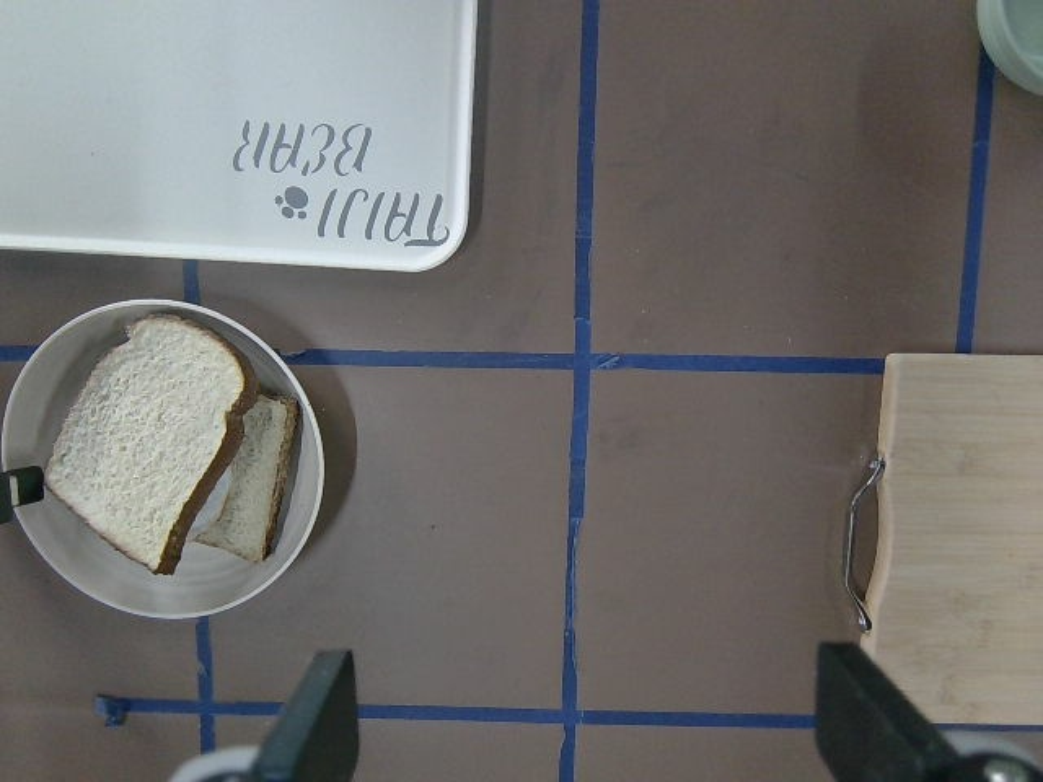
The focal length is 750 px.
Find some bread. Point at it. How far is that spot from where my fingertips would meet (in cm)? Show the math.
Where the fingertips would meet: at (582, 669), depth ≈ 16.0 cm
Bread: at (150, 435), depth ≈ 44.7 cm
Forward = object depth - fingertip depth = 44.7 - 16.0 = 28.7 cm
Right of the fingertips ≈ -23.7 cm
Down from the fingertips ≈ -3.0 cm
Straight-line distance = √(forward² + right² + down²) = √(28.7² + (-23.7)² + (-3.0)²) = 37.3 cm
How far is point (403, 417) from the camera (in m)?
0.481
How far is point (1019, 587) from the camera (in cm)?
47.0
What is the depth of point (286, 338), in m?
0.477
